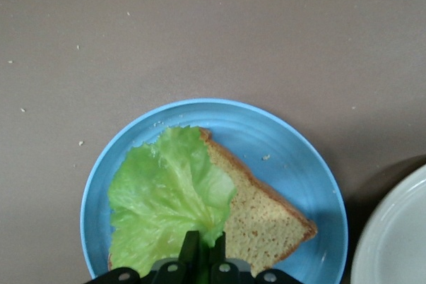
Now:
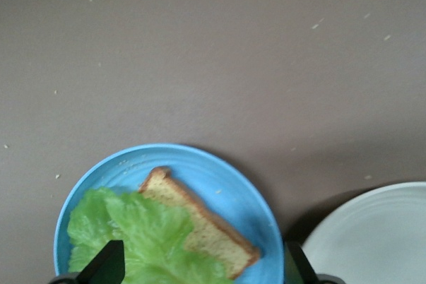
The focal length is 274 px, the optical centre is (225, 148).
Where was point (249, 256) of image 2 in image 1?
[306, 229]
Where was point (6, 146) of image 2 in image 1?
[22, 110]
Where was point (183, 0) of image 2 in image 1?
out of view
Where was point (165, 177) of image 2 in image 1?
[208, 139]
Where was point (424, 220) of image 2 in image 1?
out of view
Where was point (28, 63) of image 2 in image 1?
[46, 15]
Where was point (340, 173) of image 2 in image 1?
[409, 135]
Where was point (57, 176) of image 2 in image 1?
[81, 143]
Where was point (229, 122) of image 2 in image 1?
[280, 78]
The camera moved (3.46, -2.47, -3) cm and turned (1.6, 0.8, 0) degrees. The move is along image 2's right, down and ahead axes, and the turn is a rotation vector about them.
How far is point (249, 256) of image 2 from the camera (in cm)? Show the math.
Match in image 1: (306, 229)
Lens distortion: small
With the camera's turn undone = (306, 229) rotated by (-1.6, -0.8, 0) degrees = (303, 237)
Shift in x = 303 - 249 = 54 px
Pixels from centre = 303 - 225 = 78 px
Depth = (focal length * move right - pixels from centre * move ahead) / shift = (274 * 3.46 - 78 * (-3)) / 54 = (948.04 - (-234)) / 54 = 1182.04 / 54 = 21.9 cm
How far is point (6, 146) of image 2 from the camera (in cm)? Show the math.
Match in image 1: (22, 110)
Lens distortion: small
With the camera's turn undone = (22, 110) rotated by (-1.6, -0.8, 0) degrees = (17, 117)
Shift in y = 117 - 146 = -29 px
Pixels from centre = 117 - 148 = -31 px
Depth = (focal length * move down - pixels from centre * move ahead) / shift = (274 * (-2.47) - (-31) * (-3)) / (-29) = (-676.78 - 93) / (-29) = -769.78 / (-29) = 26.5 cm
